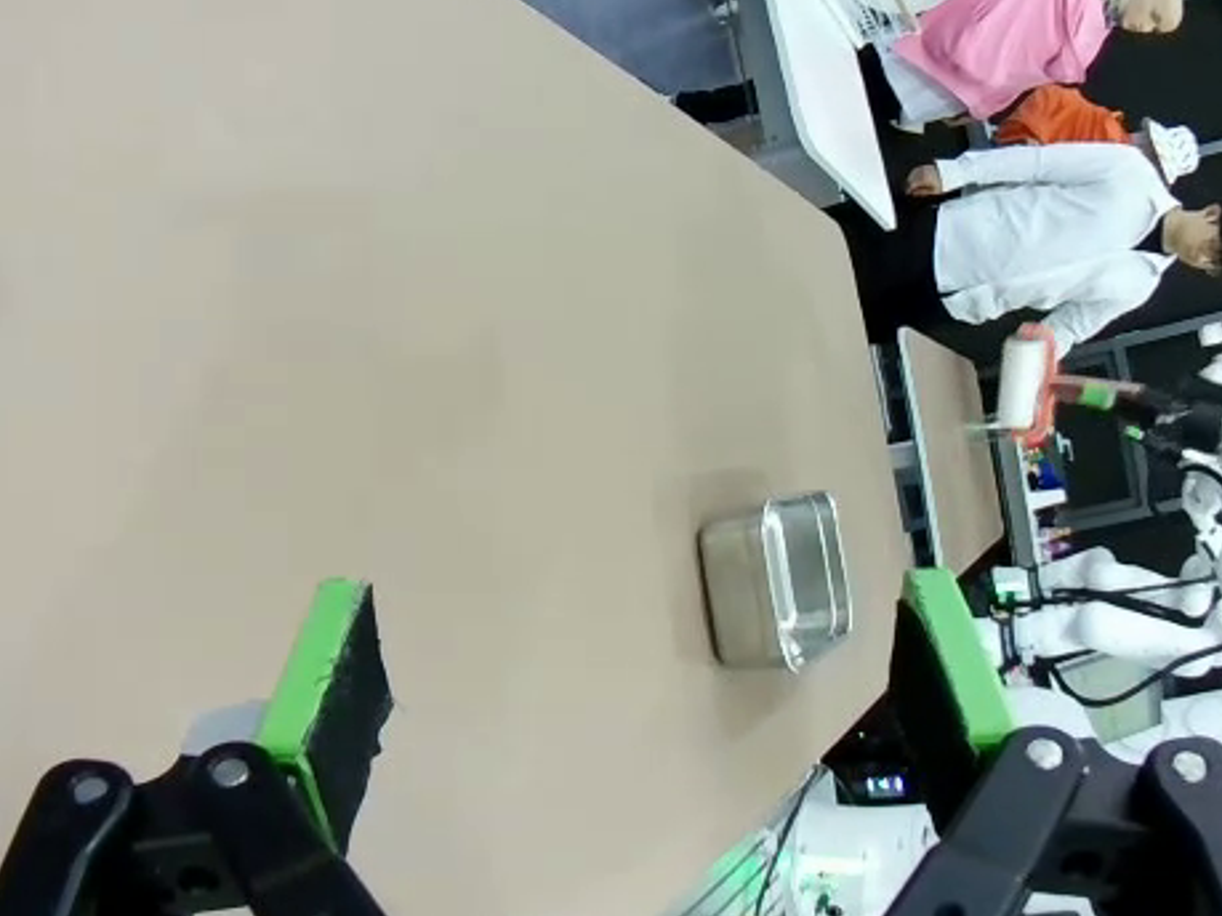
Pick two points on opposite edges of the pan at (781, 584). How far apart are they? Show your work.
True size ≈ 11.6 cm
Opposite edges: (763, 505), (787, 668)
Size in pixels = √((787 − 763)² + (668 − 505)²) = 165 px
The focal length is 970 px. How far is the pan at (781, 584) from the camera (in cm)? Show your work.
Depth = focal length × true size ÷ size in pixels = 970 × 11.6 ÷ 165 = 68.2 cm
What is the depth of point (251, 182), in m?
0.380
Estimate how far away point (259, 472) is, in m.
0.351
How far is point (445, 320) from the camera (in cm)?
47.9
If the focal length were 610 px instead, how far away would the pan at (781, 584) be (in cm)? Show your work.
Depth = focal length × true size ÷ size in pixels = 610 × 11.6 ÷ 165 = 42.9 cm
